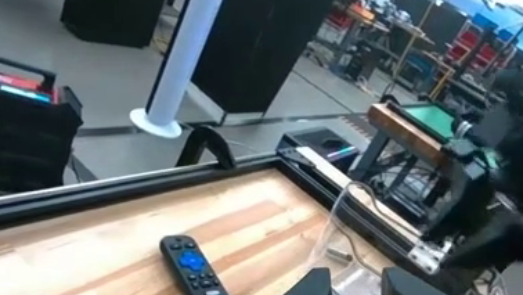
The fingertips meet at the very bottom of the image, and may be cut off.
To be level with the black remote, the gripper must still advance 312 millimeters.
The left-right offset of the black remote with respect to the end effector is 138 millimeters left.
